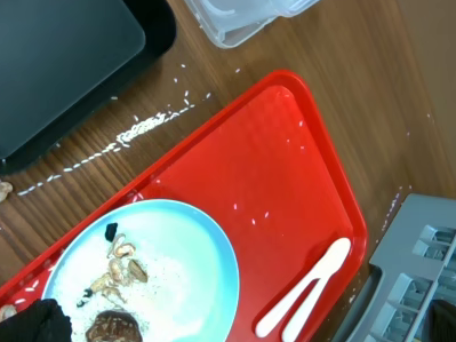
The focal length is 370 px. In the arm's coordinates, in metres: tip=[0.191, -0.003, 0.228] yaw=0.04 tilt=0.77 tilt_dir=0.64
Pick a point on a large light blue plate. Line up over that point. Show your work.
Large light blue plate: pixel (160, 222)
Spot straight below the gripper: (48, 216)
Error right in the picture ≈ 0.089 m
Error up in the picture ≈ -0.011 m
Picture right, in the arm's axes = (cos(yaw), sin(yaw)) = (cos(0.04), sin(0.04)) = (0.999, 0.040)
Picture up, in the arm's axes = (-sin(yaw), cos(yaw)) = (-0.040, 0.999)
Move = error right × picture right + error up × picture up = 0.089 × (0.999, 0.040) + (-0.011) × (-0.040, 0.999) = (0.089, -0.007) m
New position = tip + move = (0.191, -0.003) + (0.089, -0.007) = (0.280, -0.010) m
Distance to move = √(0.089² + (-0.007)²) = 0.089 m
Lined up before the move (within 0.02 m)? 0.089 ≥ 0.02, so no
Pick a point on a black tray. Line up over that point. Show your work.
Black tray: pixel (10, 157)
Spot straight below the gripper: (48, 216)
Error right in the picture ≈ -0.024 m
Error up in the picture ≈ 0.045 m
Picture right, in the arm's axes = (cos(yaw), sin(yaw)) = (cos(0.04), sin(0.04)) = (0.999, 0.040)
Picture up, in the arm's axes = (-sin(yaw), cos(yaw)) = (-0.040, 0.999)
Move = error right × picture right + error up × picture up = -0.024 × (0.999, 0.040) + 0.045 × (-0.040, 0.999) = (-0.026, 0.044) m
New position = tip + move = (0.191, -0.003) + (-0.026, 0.044) = (0.165, 0.041) m
Distance to move = √((-0.026)² + 0.044²) = 0.051 m
Lined up before the move (within 0.02 m)? 0.051 ≥ 0.02, so no
